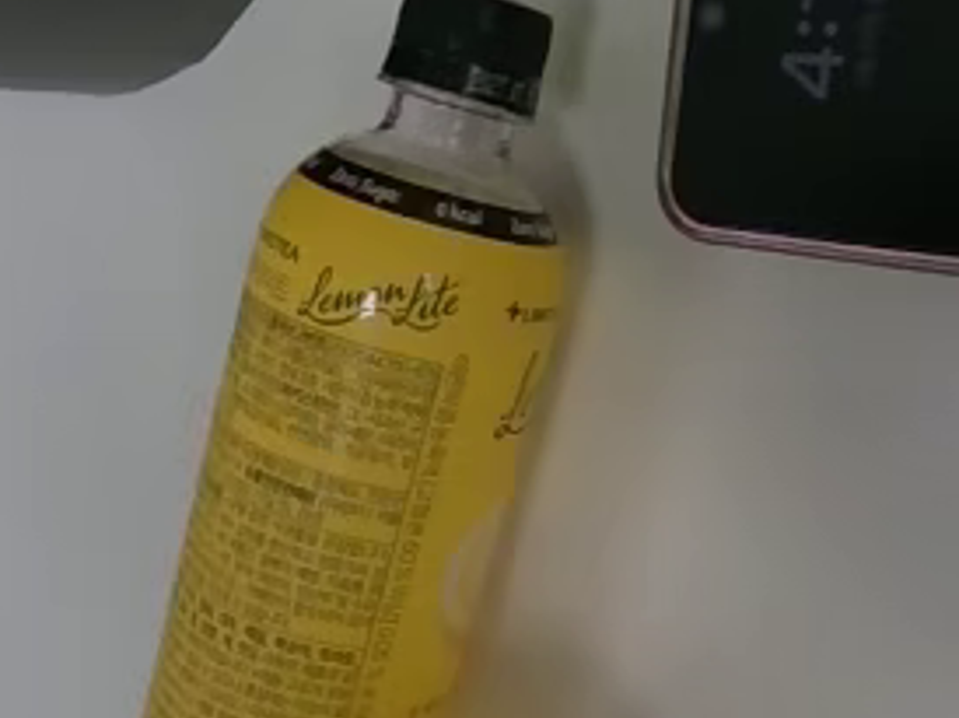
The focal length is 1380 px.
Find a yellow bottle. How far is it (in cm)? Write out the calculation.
Location: (393, 334)
Edges: (212, 437), (505, 507)
Apparent size = √((505 − 212)² + (507 − 437)²) = 301 px
Real size ≈ 6.0 cm
Distance = focal length × real size / apparent size = 1380 × 6.0 / 301 = 27.5 cm
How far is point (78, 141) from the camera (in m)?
0.390
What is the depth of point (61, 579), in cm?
40.0
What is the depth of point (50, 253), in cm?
39.8
